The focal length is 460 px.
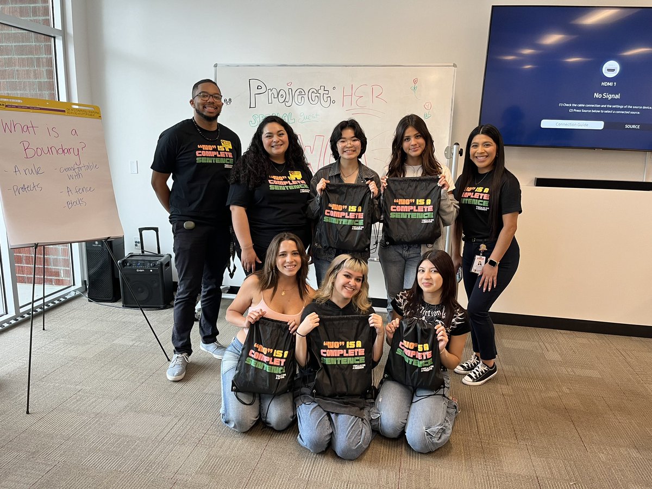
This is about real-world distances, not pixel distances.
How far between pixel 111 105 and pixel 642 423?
4.37 meters

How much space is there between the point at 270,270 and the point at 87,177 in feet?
4.30

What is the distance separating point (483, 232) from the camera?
2475 millimetres

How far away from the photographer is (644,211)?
323 centimetres

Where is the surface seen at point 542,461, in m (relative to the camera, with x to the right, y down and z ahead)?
(0.93, 0.93, 1.97)

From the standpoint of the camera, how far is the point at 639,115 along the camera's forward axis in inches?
124

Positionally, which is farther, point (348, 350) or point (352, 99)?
point (352, 99)

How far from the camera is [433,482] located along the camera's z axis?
1825 mm

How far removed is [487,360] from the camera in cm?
269

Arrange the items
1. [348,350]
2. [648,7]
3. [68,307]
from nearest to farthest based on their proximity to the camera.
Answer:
[348,350] < [648,7] < [68,307]

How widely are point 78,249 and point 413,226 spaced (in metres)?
3.16

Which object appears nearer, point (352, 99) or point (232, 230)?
point (232, 230)

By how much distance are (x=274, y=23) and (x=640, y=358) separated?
11.7ft

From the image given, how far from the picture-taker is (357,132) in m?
2.29

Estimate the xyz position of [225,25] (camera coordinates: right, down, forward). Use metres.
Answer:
(-0.80, -1.75, 3.68)

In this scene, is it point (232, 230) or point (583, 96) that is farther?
point (583, 96)

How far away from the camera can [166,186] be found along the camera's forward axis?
2727mm

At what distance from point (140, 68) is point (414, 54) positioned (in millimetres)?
2264

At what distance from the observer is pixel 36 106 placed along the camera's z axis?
244cm

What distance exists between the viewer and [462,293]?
365cm

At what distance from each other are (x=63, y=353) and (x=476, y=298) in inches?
99.8

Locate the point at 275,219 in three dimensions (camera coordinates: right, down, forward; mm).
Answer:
(-261, -128, 2383)

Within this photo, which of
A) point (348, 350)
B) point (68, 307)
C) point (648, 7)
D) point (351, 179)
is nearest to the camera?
point (348, 350)
